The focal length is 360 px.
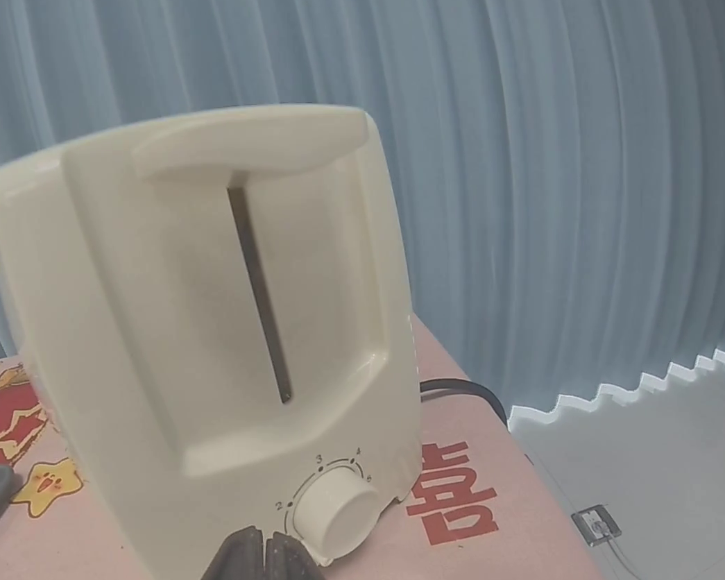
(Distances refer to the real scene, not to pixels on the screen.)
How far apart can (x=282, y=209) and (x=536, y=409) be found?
4.687ft

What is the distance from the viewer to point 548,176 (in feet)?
3.308

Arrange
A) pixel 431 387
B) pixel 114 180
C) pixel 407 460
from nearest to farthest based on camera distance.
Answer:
1. pixel 114 180
2. pixel 407 460
3. pixel 431 387

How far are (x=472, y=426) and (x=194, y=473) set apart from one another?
0.166 meters

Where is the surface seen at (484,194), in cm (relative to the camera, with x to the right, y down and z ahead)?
(33.8, -26.2, 100.4)

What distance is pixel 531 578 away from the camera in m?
0.111

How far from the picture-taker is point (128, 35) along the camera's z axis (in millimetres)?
688

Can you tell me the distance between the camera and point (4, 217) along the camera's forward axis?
47mm

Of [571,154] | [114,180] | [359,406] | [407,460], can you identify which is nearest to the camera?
[114,180]

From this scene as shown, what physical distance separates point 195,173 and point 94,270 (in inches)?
1.24

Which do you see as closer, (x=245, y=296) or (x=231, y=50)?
(x=245, y=296)

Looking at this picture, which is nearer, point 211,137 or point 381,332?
point 211,137

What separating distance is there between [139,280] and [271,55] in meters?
0.920

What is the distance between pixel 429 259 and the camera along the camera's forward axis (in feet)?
3.382

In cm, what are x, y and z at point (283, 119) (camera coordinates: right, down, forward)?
(-1.8, -4.4, 8.9)

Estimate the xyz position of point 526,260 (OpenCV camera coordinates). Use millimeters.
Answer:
(486, -94, 1071)

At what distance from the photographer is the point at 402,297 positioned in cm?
13.4

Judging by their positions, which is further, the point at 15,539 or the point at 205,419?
the point at 15,539

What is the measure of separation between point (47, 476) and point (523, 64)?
123.7cm

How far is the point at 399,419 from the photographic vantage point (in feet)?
0.449

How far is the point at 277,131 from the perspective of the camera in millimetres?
87

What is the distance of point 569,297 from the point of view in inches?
44.80

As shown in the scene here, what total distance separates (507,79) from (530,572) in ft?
3.516
